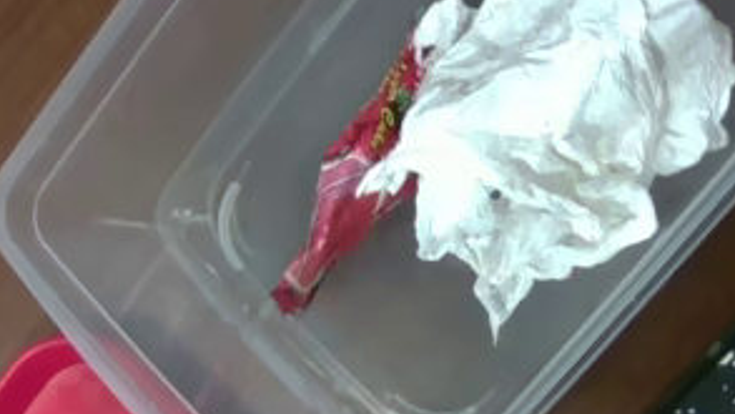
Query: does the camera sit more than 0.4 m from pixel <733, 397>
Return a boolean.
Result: False
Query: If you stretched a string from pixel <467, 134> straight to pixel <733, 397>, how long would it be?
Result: Around 0.140 m
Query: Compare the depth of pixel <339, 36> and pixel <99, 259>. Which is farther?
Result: Pixel <339, 36>
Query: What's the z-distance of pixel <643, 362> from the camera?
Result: Around 0.305 m
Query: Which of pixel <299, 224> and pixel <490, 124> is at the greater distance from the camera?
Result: Pixel <299, 224>
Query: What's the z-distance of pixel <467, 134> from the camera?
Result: Around 0.298 m
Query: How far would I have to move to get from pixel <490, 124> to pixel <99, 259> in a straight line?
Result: Around 0.152 m
